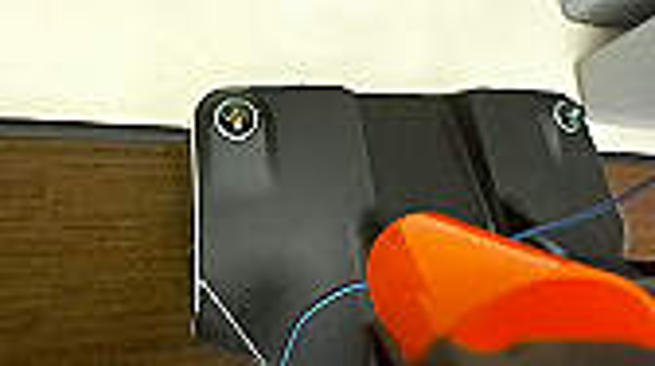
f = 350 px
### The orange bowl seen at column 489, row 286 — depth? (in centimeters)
It's roughly 11.2 centimeters from the lens.

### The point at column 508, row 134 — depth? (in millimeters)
I'd say 562 millimeters.

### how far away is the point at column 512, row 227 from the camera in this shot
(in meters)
0.509 meters, roughly.

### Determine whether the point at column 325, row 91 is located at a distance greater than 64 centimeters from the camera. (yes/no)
No.

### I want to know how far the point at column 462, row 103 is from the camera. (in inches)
22.7 inches.

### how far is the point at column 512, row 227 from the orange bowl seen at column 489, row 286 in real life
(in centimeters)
Somewhere around 45.4 centimeters.

